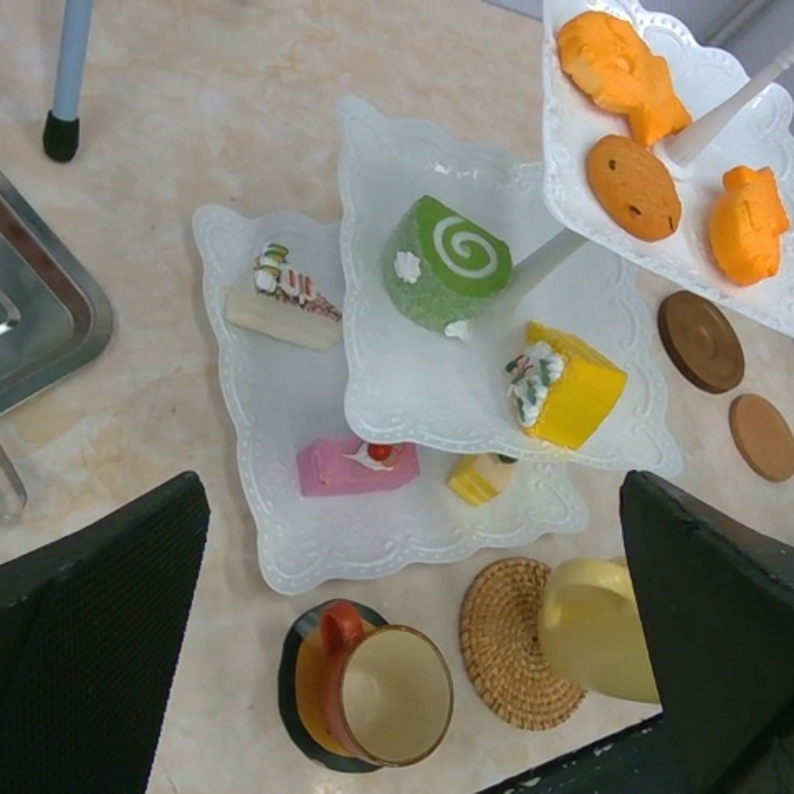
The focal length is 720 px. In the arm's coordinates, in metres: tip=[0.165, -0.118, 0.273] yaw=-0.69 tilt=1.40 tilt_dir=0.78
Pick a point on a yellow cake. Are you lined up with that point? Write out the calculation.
Yellow cake: at (564, 379)
Going straight down, the gripper lands at: (147, 658)
Gap right in the image ~ 0.133 m
Gap up in the image ~ 0.111 m
Image right, in the arm's axes = (cos(yaw), sin(yaw)) = (cos(-0.69), sin(-0.69)) = (0.771, -0.637)
Image up, in the arm's axes = (-sin(yaw), cos(yaw)) = (0.637, 0.771)
Move = gap right * image right + gap up * image up = 0.133 * (0.771, -0.637) + 0.111 * (0.637, 0.771) = (0.173, 0.001) m
Goal = tip + move = (0.165, -0.118) + (0.173, 0.001) = (0.338, -0.117) m
Length of the move = sqrt(0.173**2 + 0.001**2) = 0.173 m
Lined up (within 0.02 m)? 0.173 >= 0.02, so no
